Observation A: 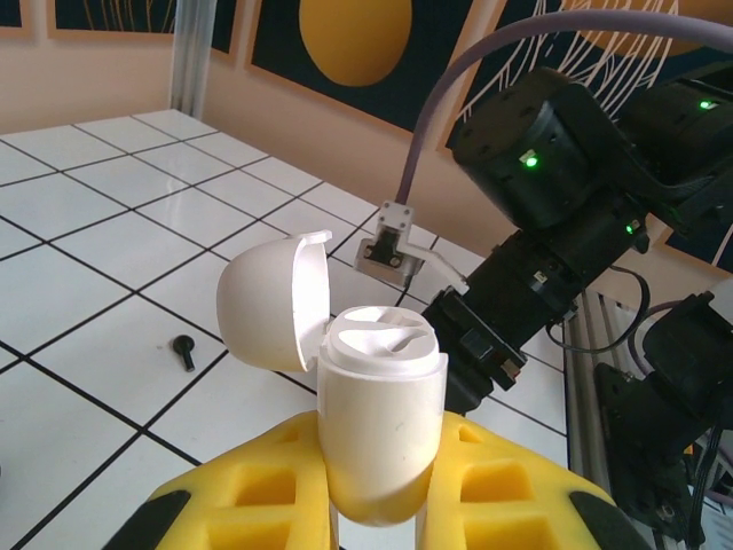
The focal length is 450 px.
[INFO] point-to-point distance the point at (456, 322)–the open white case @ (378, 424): 8.3 inches
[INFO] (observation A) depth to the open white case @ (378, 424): 2.6 inches
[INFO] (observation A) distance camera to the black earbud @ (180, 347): 13.8 inches
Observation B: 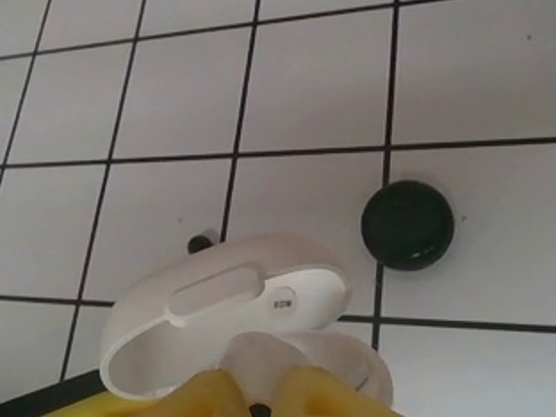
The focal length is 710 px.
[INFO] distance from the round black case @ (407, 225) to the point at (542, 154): 3.2 inches
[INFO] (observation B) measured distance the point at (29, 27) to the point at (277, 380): 22.0 inches
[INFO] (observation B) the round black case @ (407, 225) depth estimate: 14.8 inches
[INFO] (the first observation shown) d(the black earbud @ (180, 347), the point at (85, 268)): 5.0 inches
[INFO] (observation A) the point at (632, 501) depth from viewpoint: 14.7 inches
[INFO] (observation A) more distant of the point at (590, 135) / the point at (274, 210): The point at (274, 210)
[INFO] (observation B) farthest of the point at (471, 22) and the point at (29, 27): The point at (29, 27)
